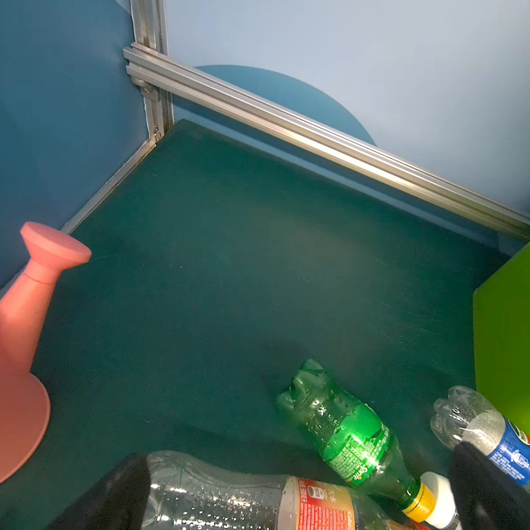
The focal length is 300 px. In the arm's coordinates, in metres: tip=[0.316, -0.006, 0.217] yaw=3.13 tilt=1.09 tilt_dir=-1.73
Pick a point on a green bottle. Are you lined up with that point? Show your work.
Green bottle: at (357, 444)
Where the gripper would land, going straight down: (232, 490)
Offset right in the image: about 0.101 m
Offset up in the image: about 0.029 m
Image right, in the arm's axes = (cos(yaw), sin(yaw)) = (cos(3.13), sin(3.13)) = (-1.000, 0.012)
Image up, in the arm's axes = (-sin(yaw), cos(yaw)) = (-0.012, -1.000)
Move = offset right * image right + offset up * image up = 0.101 * (-1.000, 0.012) + 0.029 * (-0.012, -1.000) = (-0.101, -0.028) m
Target = tip + move = (0.316, -0.006) + (-0.101, -0.028) = (0.215, -0.034) m
Length of the move = sqrt((-0.101)^2 + (-0.028)^2) = 0.105 m
Lined up (within 0.02 m)? 0.105 >= 0.02, so no
